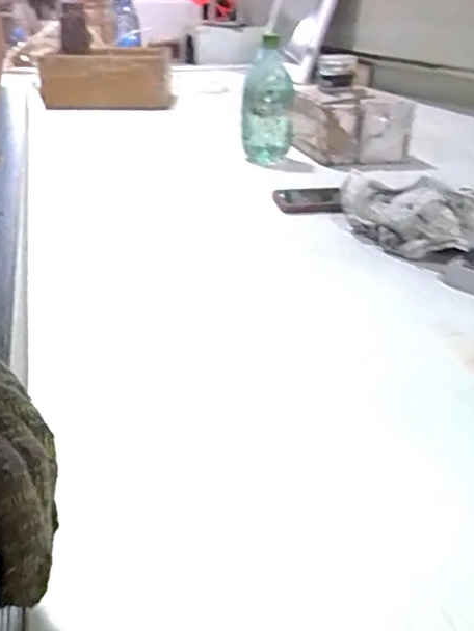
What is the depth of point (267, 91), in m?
1.039
